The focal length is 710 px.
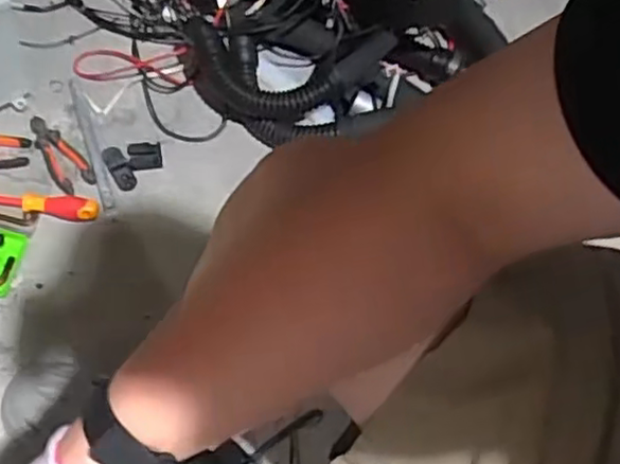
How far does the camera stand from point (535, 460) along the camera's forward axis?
1.356 feet

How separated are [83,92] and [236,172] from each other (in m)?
0.28

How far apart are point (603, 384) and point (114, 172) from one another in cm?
78.5

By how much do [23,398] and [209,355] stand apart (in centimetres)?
51.4

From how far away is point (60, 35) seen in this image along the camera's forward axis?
1.16 m

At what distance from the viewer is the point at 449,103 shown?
1.134 feet

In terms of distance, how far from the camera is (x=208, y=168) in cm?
106.4

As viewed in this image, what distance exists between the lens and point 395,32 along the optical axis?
1113mm

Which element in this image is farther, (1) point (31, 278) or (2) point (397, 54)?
(2) point (397, 54)

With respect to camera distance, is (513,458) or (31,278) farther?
(31,278)

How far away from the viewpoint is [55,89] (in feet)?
3.58

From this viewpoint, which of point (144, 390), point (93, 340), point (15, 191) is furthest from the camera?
point (15, 191)

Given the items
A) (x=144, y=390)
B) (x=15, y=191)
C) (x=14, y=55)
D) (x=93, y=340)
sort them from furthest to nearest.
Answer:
(x=14, y=55)
(x=15, y=191)
(x=93, y=340)
(x=144, y=390)

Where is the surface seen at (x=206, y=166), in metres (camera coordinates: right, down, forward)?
(-0.160, -0.100, 1.067)

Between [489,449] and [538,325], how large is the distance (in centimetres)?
7.8

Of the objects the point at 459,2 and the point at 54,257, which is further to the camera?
the point at 459,2

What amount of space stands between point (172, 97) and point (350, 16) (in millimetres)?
315

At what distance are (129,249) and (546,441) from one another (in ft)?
2.25

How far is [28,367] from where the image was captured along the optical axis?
0.84 meters

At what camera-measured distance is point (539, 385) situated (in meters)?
0.41

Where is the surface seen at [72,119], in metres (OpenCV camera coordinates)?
(-0.373, -0.178, 1.068)

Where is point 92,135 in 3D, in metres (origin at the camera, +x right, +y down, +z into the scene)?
(-0.339, -0.152, 1.063)

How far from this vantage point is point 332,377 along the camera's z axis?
0.37 m
